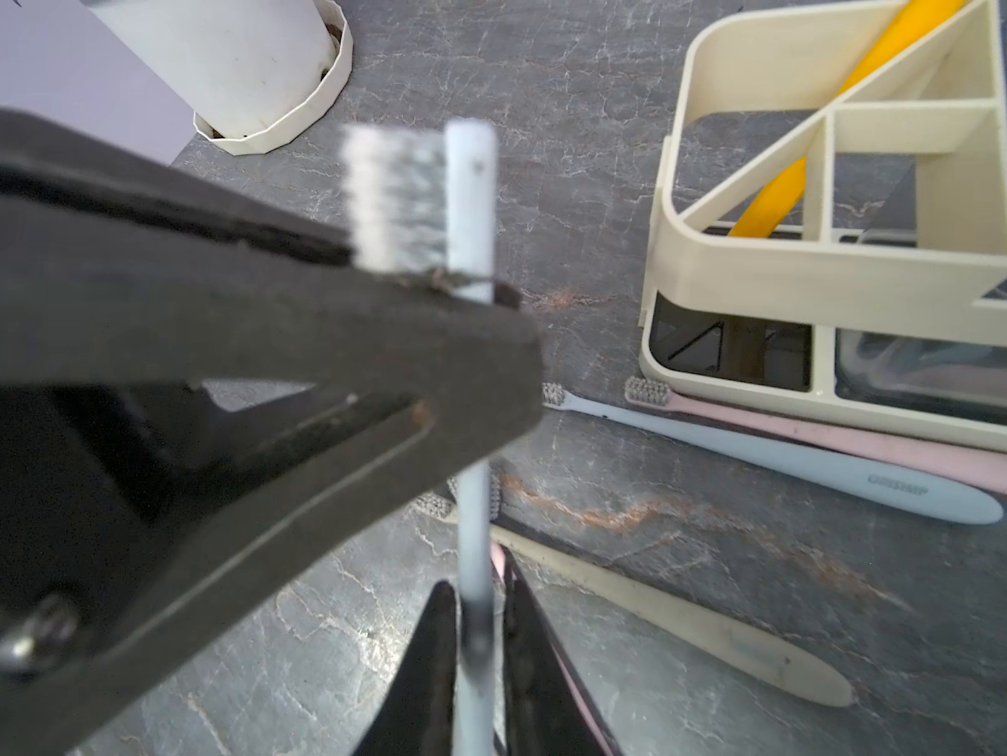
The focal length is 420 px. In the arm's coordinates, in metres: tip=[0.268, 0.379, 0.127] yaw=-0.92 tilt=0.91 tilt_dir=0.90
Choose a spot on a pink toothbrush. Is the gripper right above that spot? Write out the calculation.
Pink toothbrush: pixel (977, 465)
Going straight down, the gripper lands at: (476, 609)
Error right in the picture ≈ 0.164 m
Error up in the picture ≈ 0.041 m
Picture right, in the arm's axes = (cos(yaw), sin(yaw)) = (cos(-0.92), sin(-0.92)) = (0.606, -0.796)
Picture up, in the arm's axes = (-sin(yaw), cos(yaw)) = (0.796, 0.606)
Move = error right × picture right + error up × picture up = 0.164 × (0.606, -0.796) + 0.041 × (0.796, 0.606) = (0.132, -0.106) m
Goal = tip + move = (0.268, 0.379) + (0.132, -0.106) = (0.400, 0.273) m
Length of the move = √(0.132² + (-0.106)²) = 0.169 m
Lined up (within 0.02 m)? 0.169 ≥ 0.02, so no
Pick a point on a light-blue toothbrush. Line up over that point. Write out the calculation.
Light-blue toothbrush: pixel (897, 486)
Going straight down, the gripper lands at: (476, 609)
Error right in the picture ≈ 0.137 m
Error up in the picture ≈ 0.035 m
Picture right, in the arm's axes = (cos(yaw), sin(yaw)) = (cos(-0.92), sin(-0.92)) = (0.606, -0.796)
Picture up, in the arm's axes = (-sin(yaw), cos(yaw)) = (0.796, 0.606)
Move = error right × picture right + error up × picture up = 0.137 × (0.606, -0.796) + 0.035 × (0.796, 0.606) = (0.111, -0.088) m
Goal = tip + move = (0.268, 0.379) + (0.111, -0.088) = (0.379, 0.291) m
Length of the move = √(0.111² + (-0.088)²) = 0.142 m
Lined up to begin with (within 0.02 m)? 0.142 ≥ 0.02, so no
